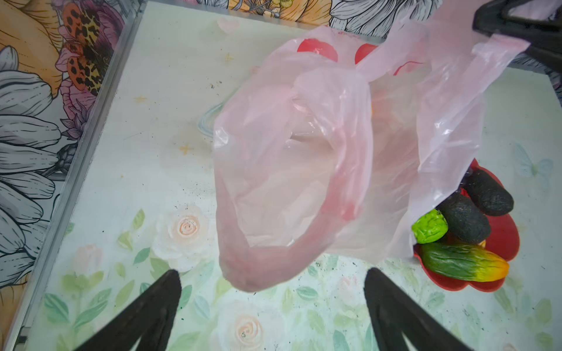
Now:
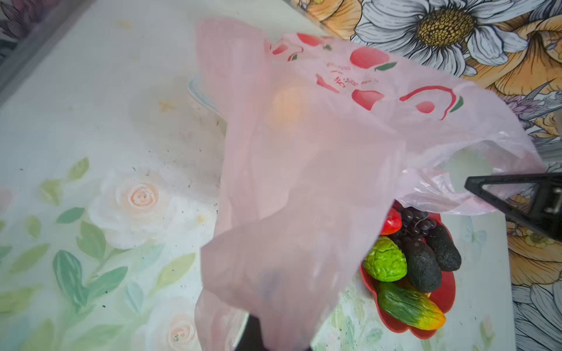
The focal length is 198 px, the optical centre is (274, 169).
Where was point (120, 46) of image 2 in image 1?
[141, 116]
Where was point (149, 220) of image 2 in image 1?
[198, 244]
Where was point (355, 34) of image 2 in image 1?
[332, 17]
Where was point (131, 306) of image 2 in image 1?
[202, 315]
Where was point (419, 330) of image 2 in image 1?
[481, 284]
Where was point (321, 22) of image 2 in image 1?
[297, 21]
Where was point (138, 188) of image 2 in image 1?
[183, 220]
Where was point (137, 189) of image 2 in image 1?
[182, 222]
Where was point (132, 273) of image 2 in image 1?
[196, 289]
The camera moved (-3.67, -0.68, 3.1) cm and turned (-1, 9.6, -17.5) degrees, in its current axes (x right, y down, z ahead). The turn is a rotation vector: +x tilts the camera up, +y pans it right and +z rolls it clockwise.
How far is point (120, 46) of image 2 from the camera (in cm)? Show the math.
Same point in image 1: (141, 116)
Lens distortion: small, but non-square pixels can throw off triangulation
Depth ~ 30.1 cm
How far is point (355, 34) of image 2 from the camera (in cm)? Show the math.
Same point in image 1: (332, 17)
Lens distortion: small, but non-square pixels can throw off triangulation
Depth ~ 50.1 cm
